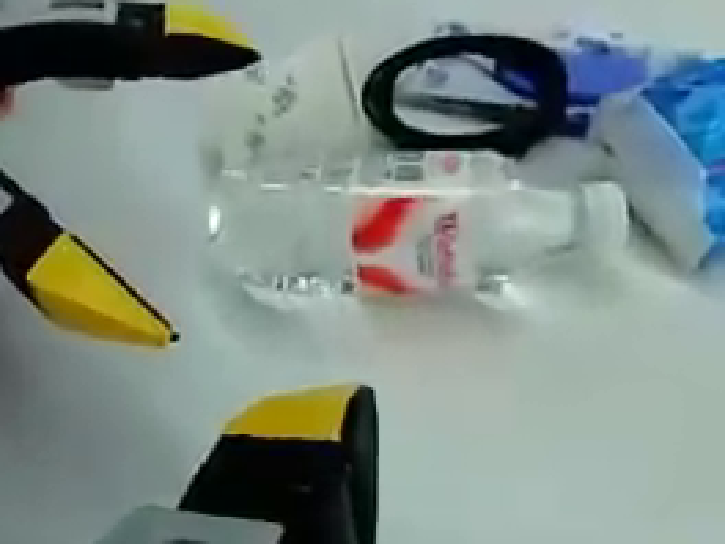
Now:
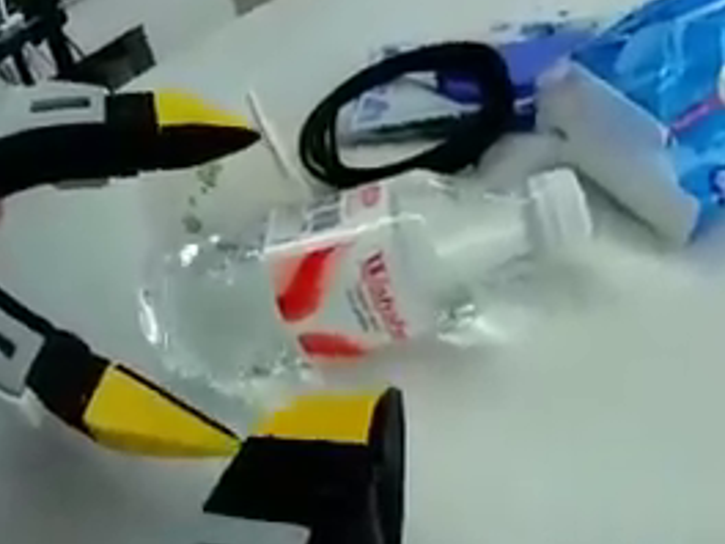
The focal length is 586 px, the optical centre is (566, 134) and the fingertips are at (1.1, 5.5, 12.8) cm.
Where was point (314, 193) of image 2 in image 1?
[373, 142]
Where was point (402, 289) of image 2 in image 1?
[463, 248]
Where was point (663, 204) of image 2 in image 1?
[684, 232]
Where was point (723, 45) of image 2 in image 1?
out of view
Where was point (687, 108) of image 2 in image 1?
[723, 159]
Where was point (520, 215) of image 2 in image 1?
[572, 211]
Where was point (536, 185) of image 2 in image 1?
[590, 191]
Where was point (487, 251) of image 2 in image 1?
[539, 234]
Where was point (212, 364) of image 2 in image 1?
[256, 269]
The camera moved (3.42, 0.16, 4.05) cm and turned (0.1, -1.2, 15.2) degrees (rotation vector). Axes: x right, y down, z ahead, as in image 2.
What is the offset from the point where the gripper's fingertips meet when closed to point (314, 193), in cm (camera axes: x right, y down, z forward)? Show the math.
In image 1: (373, 142)
Lens distortion: too large to triangulate
Depth ≈ 30.5 cm
Right of the camera ≈ -14.1 cm
Down from the camera ≈ 3.3 cm
From the fingertips = (right, down, depth) - fingertips = (-14.1, 3.3, 30.5) - (1.1, 5.5, 12.8) = (-15.2, -2.2, 17.7) cm
If I closed now, would that point be between the fingertips? no
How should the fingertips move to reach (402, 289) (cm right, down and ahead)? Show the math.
In image 1: (463, 248)
Lens distortion: small
Corrected for the turn = (463, 248) rotated by (-0.1, 1.2, -15.2) degrees = (509, 270)
Disparity in x = 509 - 402 = 107 px
Pixels from centre = 509 - 566 = -57 px
Depth = (focal length · move right - pixels from centre · move ahead) / disparity = (586 · 3.42 - (-57) · 4.05) / 107 = (2004.12 - (-230.85)) / 107 = 2234.97 / 107 = 20.9 cm
Right of the camera ≈ -6.2 cm
Down from the camera ≈ 5.8 cm
From the fingertips = (right, down, depth) - fingertips = (-6.2, 5.8, 20.9) - (1.1, 5.5, 12.8) = (-7.3, 0.3, 8.1) cm
If I closed now, would that point be between the fingertips? no
